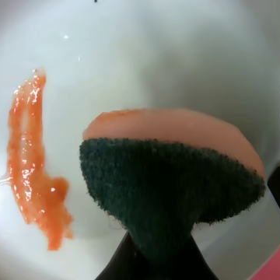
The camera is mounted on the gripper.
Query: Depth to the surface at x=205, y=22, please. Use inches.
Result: 4.5 inches.
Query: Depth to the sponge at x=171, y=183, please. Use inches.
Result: 2.7 inches.
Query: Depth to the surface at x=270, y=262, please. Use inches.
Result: 6.8 inches.
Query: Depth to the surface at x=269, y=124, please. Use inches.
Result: 5.3 inches.
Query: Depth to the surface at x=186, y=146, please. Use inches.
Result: 2.7 inches.
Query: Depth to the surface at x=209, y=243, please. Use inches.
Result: 5.9 inches.
